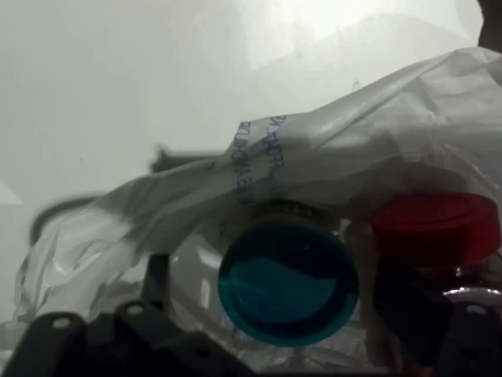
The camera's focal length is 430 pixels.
> What would you say the width of the teal cup @ (287, 288) is? Round it. Say it as you would aloud.
Five centimetres
> Give an estimate of the distance between the red lid @ (436, 229) and the teal cup @ (287, 288). Round it. Say it as you would aloud.
Six centimetres
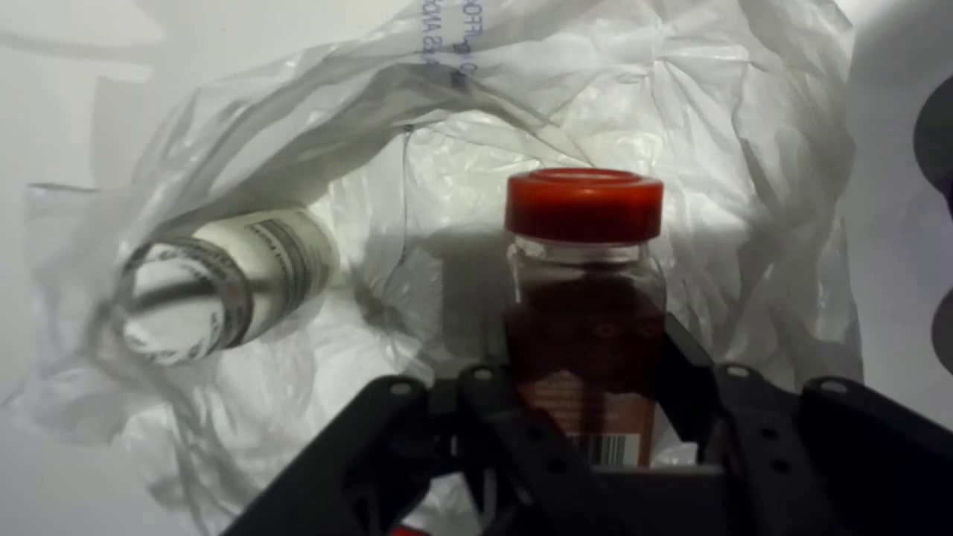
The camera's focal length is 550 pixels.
> What would you say the width of the white cylindrical bottle @ (271, 256) is? Round it. Say it as you would aloud.
Four centimetres
> Give an estimate of the distance between the white cylindrical bottle @ (271, 256) and the red lid @ (584, 212). Round it. Say it as you would aloud.
Eleven centimetres
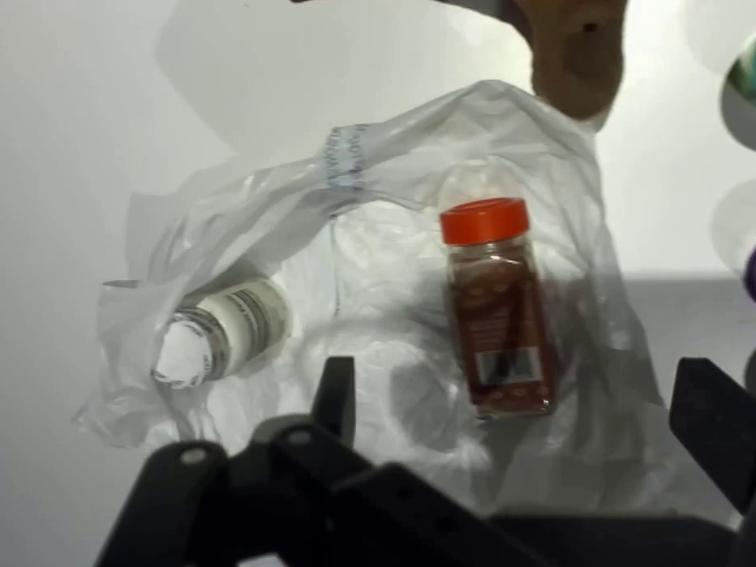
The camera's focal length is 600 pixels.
> What would you say the width of the red-capped spice bottle @ (503, 324) is? Round it. Say it as you would aloud.
Four centimetres
> Give an estimate of the distance between the red-capped spice bottle @ (503, 324) and the white-capped bottle @ (243, 320). Round it. Say it as you would aloud.
Thirteen centimetres
